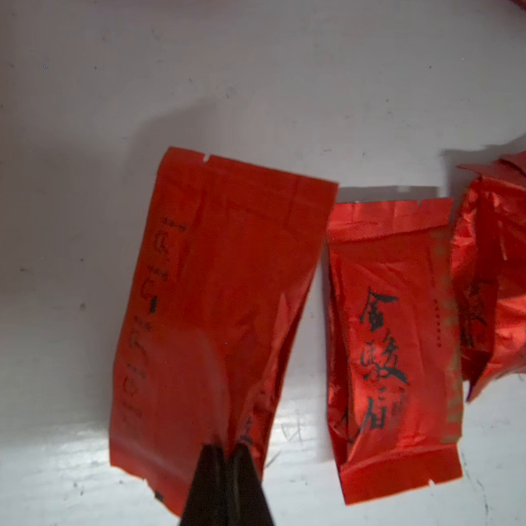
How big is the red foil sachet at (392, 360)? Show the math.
Physical size ≈ 10.5 cm
Endpoints: (385, 201), (399, 491)
Apparent size = √((399 - 385)² + (491 - 201)²) = 290 px
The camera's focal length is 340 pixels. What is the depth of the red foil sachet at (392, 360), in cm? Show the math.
Depth = focal length × physical size / apparent size = 340 × 10.5 / 290 = 12.3 cm
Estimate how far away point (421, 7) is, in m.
0.135
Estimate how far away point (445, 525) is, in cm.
15.2
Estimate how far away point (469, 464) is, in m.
0.152
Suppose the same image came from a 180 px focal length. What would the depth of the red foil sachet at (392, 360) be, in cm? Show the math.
Depth = focal length × physical size / apparent size = 180 × 10.5 / 290 = 6.5 cm
